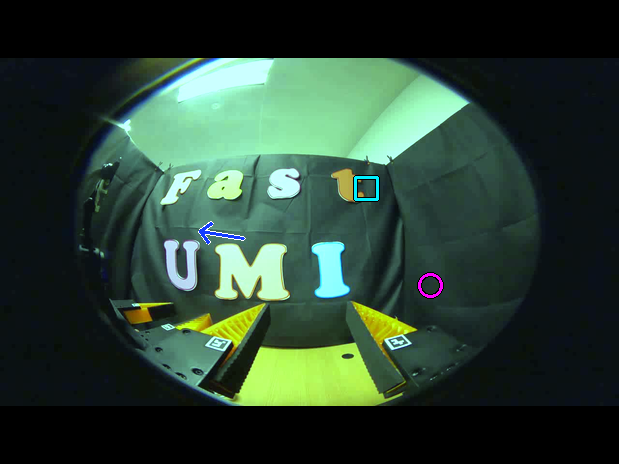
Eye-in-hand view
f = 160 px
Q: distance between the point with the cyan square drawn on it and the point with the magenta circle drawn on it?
About 75.5 centimetres.
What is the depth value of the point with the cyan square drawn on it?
About 89.6 centimetres.
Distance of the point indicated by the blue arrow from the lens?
About 67.6 centimetres.
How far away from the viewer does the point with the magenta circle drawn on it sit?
About 59.4 centimetres.
